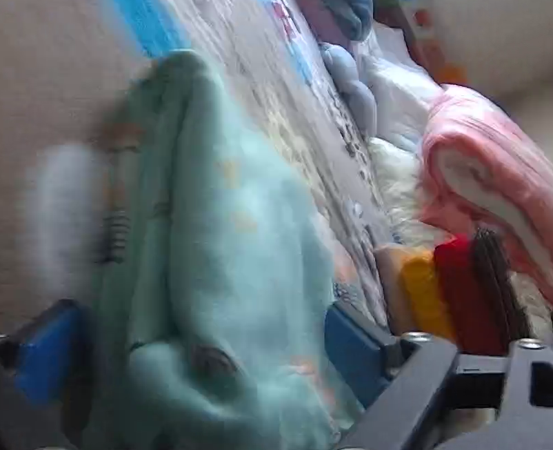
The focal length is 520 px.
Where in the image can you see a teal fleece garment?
(223,245)

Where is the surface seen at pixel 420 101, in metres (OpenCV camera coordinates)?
(0.438, -0.361, 1.473)

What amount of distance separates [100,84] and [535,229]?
46.01 inches

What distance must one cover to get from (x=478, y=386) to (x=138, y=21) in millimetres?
254

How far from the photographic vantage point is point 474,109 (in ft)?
4.178

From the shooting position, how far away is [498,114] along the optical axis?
1.314 m

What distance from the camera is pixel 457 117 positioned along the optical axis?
1.214 meters

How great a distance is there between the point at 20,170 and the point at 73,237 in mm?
29

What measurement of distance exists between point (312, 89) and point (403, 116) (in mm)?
728

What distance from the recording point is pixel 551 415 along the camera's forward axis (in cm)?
6.9

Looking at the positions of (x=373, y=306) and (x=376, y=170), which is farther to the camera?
(x=376, y=170)

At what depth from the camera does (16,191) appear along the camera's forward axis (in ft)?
0.470

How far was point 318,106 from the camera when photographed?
0.796 meters

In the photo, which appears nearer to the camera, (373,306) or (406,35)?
(373,306)

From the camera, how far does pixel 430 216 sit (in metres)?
1.127

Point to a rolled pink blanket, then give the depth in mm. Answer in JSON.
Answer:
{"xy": [506, 190], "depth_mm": 1119}

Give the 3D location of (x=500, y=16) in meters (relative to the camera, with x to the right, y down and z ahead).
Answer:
(0.947, -0.823, 1.843)

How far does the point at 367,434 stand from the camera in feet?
0.237

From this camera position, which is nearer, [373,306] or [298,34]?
[373,306]
